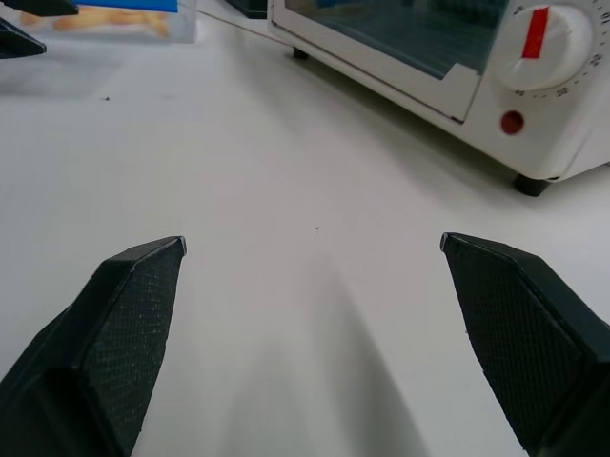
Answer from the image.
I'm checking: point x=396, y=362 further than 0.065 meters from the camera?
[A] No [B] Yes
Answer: [B] Yes
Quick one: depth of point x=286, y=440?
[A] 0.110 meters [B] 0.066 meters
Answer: [A] 0.110 meters
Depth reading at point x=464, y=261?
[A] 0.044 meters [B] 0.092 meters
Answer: [B] 0.092 meters
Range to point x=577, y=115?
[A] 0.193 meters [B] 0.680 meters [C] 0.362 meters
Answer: [A] 0.193 meters
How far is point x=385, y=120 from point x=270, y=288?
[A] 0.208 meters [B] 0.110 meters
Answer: [A] 0.208 meters
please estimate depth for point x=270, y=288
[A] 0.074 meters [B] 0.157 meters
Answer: [B] 0.157 meters
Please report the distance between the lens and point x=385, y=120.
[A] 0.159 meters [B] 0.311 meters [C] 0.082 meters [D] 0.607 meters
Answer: [B] 0.311 meters
